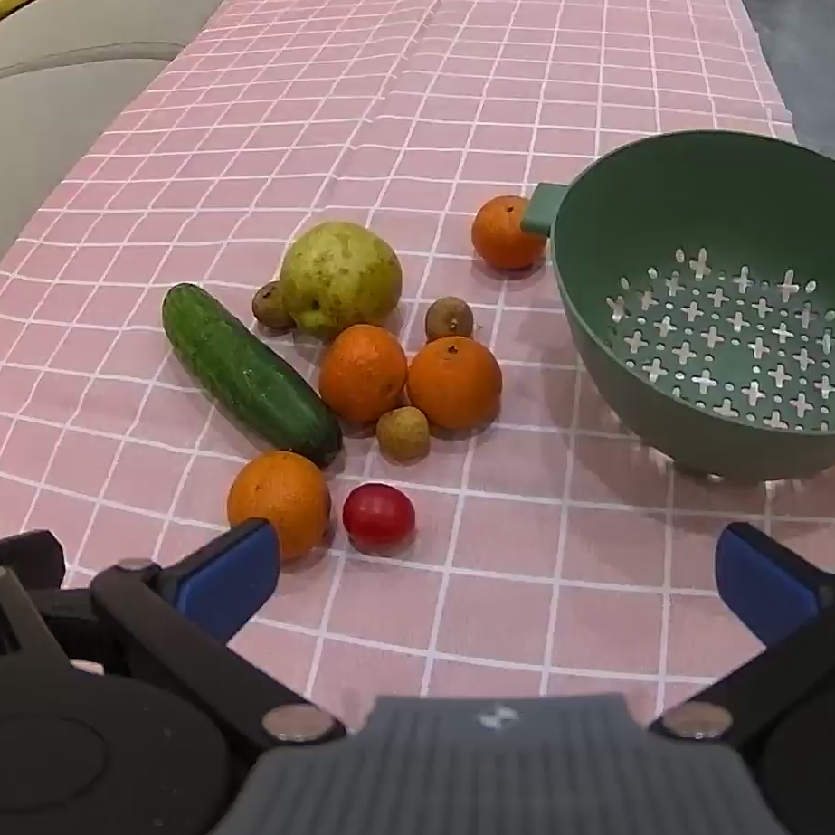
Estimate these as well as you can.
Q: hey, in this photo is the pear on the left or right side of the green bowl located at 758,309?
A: Left
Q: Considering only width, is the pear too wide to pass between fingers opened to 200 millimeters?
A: No
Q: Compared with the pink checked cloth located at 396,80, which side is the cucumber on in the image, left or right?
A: Left
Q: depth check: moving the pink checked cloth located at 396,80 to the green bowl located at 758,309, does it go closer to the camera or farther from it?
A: Closer
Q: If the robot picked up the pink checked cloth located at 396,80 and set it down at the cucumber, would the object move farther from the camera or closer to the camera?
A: Closer
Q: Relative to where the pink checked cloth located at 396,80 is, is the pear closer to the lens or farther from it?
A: Closer
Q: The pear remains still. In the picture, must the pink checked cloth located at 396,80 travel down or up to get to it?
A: Down
